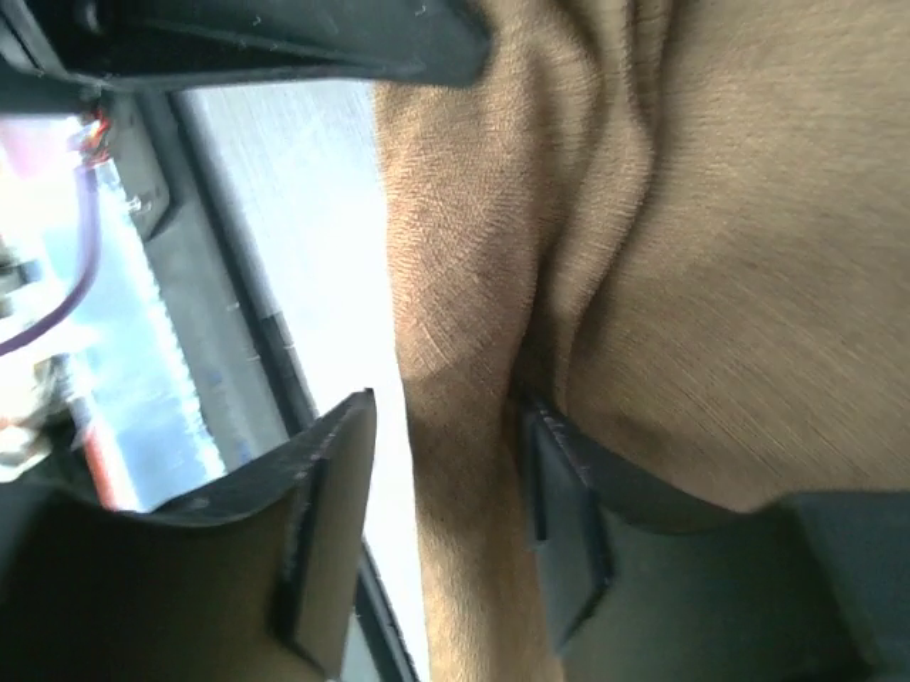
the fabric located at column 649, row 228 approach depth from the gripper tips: 0.011 m
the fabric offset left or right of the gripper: 0.043 m right
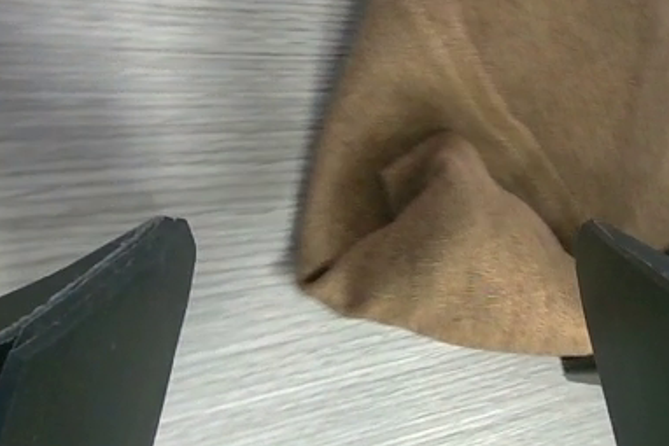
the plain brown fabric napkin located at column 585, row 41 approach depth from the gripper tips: 0.093 m
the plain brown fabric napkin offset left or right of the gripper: 0.066 m right
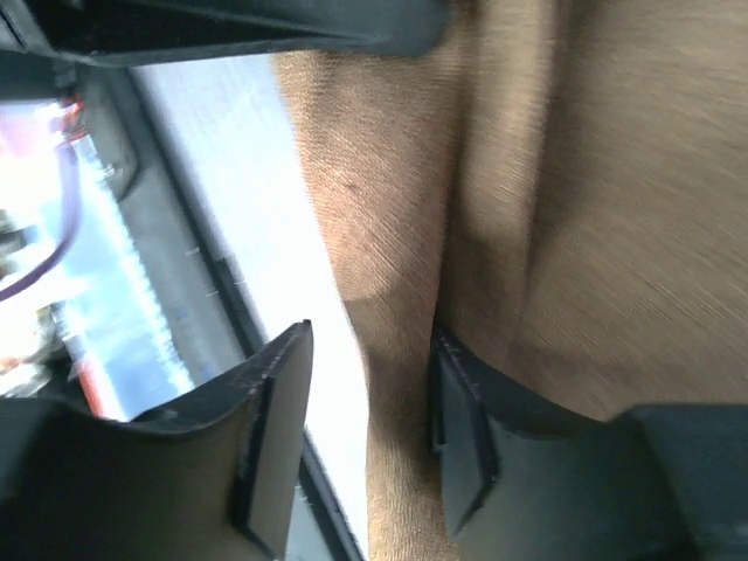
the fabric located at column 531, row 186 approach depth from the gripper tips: 0.007 m
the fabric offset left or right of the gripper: 0.041 m right
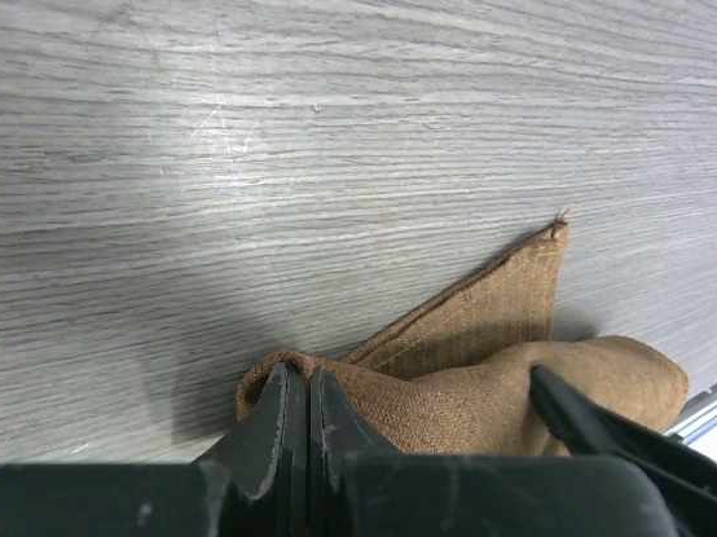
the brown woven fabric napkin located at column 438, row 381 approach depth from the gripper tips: 0.014 m
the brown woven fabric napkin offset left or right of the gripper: 0.046 m right
